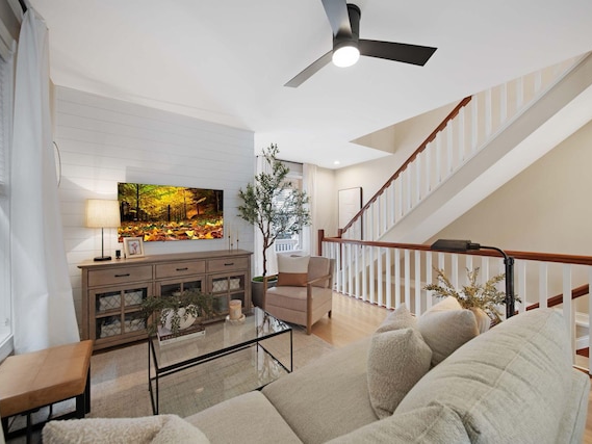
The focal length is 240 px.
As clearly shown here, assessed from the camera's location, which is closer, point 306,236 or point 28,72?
point 28,72

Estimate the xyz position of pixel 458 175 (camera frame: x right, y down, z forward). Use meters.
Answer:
(2.09, -0.60, 3.14)

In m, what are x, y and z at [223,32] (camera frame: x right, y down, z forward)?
(-0.54, -1.39, 1.80)

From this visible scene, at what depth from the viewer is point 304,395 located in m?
1.13

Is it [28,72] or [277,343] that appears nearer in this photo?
[28,72]

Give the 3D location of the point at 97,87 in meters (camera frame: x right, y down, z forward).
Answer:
(-2.04, -1.38, 2.52)

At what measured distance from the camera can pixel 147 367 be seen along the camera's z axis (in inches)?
82.7

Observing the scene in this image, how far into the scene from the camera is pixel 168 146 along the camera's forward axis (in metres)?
3.06

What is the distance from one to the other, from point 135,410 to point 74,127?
8.91 feet

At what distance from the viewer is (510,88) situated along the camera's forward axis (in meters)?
3.29

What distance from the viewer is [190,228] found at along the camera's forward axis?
125 inches

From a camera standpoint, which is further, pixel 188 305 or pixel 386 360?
pixel 188 305

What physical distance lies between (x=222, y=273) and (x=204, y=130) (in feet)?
6.33

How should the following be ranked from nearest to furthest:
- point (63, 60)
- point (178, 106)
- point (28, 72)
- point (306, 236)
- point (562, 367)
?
point (562, 367) < point (28, 72) < point (63, 60) < point (178, 106) < point (306, 236)

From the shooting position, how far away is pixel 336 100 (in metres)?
2.70

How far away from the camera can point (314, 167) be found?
17.7 feet

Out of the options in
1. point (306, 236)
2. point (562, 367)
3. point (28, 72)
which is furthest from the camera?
point (306, 236)

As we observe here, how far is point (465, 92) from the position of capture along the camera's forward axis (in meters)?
2.49

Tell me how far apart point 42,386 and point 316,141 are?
381 cm

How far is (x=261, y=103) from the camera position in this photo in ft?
9.15

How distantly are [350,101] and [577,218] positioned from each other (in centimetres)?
334

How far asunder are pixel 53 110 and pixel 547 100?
16.1 feet

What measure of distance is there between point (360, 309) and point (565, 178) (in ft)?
10.6
